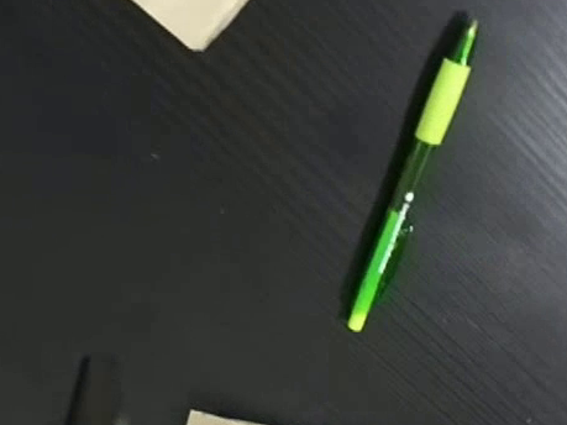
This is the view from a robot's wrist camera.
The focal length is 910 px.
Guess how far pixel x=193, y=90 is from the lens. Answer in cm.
35.7 cm.
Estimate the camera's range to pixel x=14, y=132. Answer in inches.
14.1 in.
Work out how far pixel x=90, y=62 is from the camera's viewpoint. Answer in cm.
34.9 cm.
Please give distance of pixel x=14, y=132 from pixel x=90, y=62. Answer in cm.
4.3 cm.
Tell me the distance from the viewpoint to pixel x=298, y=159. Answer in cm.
37.3 cm.
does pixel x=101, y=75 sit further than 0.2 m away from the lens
Yes.
